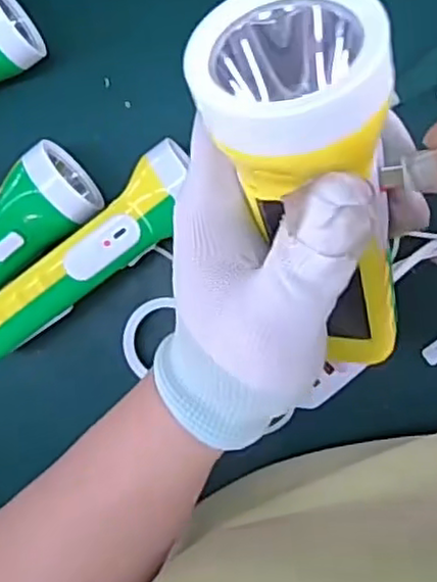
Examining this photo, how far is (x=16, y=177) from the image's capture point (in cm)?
38.1

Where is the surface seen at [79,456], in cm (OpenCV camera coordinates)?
(-6.1, 7.1, 30.3)

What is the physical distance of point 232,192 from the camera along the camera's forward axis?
0.706 feet

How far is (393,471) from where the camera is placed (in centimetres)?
34.8

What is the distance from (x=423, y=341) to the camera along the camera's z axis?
400mm

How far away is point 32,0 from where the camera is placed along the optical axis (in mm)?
415

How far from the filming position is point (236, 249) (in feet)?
0.724

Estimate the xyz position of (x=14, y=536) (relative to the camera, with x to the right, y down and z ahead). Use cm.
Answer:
(-8.9, 10.6, 30.8)

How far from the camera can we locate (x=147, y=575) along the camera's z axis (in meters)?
0.287

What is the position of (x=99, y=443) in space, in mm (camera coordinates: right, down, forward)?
(-51, 64, 297)

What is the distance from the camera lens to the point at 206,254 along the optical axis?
0.225 metres

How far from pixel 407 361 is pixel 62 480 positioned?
0.673 ft

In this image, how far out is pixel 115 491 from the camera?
0.292 metres
